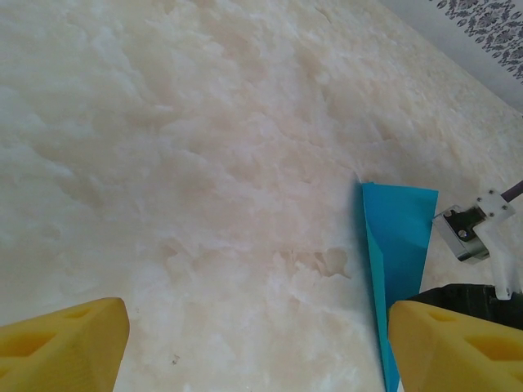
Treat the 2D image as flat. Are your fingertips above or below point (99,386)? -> Above.
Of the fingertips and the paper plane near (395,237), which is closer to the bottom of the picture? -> The fingertips.
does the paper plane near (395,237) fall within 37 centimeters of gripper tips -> Yes.
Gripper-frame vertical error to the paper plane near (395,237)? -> Down by 9.3 centimeters.
